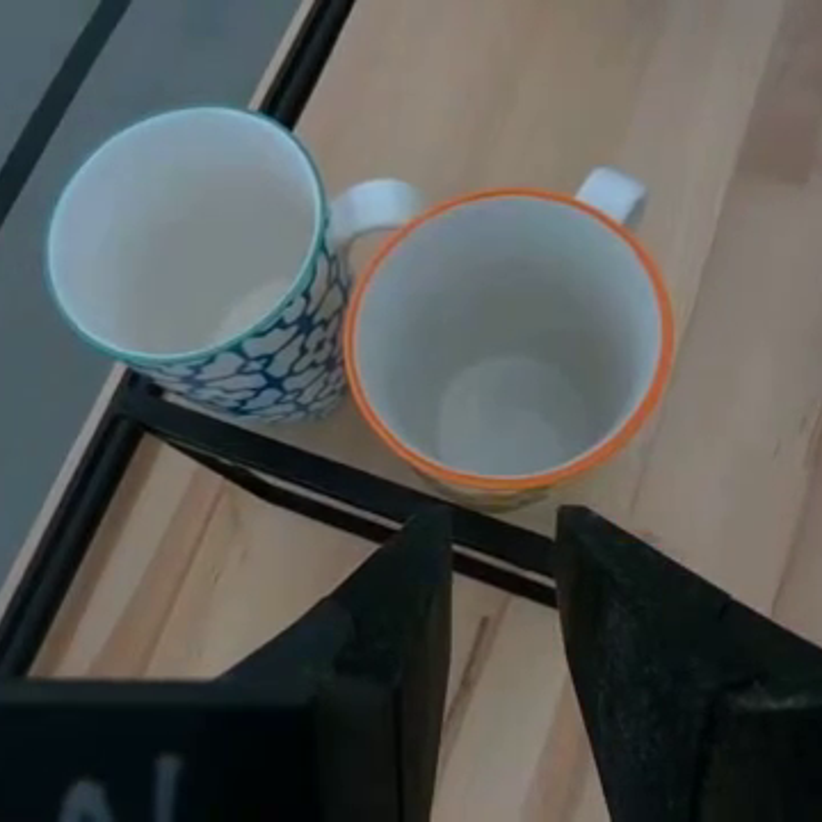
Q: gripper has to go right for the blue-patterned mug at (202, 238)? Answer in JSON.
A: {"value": false}
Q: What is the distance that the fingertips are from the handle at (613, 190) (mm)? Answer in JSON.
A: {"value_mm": 139}
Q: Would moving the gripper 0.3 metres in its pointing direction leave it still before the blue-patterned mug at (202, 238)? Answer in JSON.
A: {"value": false}
